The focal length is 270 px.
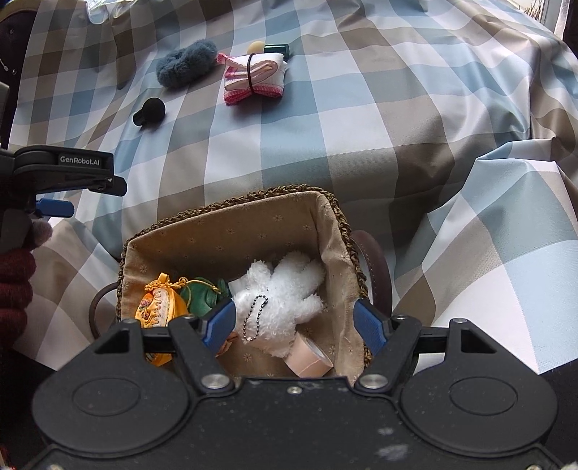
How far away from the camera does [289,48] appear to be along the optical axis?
30.8cm

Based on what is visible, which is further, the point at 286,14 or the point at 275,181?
the point at 286,14

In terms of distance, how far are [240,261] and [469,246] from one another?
22.8 cm

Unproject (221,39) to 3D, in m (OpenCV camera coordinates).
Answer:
(-0.140, -0.379, 0.399)

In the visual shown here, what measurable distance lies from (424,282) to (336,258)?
0.073 m

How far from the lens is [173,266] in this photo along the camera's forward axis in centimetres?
29.2

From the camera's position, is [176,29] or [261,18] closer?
[261,18]

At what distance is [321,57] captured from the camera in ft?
0.986

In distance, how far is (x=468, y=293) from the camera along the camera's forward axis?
0.425 ft

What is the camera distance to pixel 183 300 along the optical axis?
229 millimetres

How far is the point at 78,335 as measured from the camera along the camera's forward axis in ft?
0.595

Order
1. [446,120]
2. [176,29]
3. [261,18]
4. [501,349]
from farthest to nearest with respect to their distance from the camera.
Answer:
[176,29] > [261,18] > [446,120] > [501,349]

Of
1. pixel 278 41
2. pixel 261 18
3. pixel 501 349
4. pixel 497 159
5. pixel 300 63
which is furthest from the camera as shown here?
pixel 261 18

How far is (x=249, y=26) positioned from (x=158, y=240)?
0.431 meters

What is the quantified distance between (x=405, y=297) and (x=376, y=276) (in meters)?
0.073

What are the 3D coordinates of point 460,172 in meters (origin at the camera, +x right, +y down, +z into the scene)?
(0.163, -0.064, 0.225)

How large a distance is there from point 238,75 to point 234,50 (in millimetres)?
193

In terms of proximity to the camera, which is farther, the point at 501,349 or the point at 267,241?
the point at 267,241

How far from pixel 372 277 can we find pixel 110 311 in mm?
263

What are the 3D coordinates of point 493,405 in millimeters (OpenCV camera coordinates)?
(48, 40, 42)

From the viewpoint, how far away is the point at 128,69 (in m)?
0.438

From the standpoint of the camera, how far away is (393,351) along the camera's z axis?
74mm

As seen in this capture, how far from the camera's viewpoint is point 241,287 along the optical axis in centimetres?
26.9
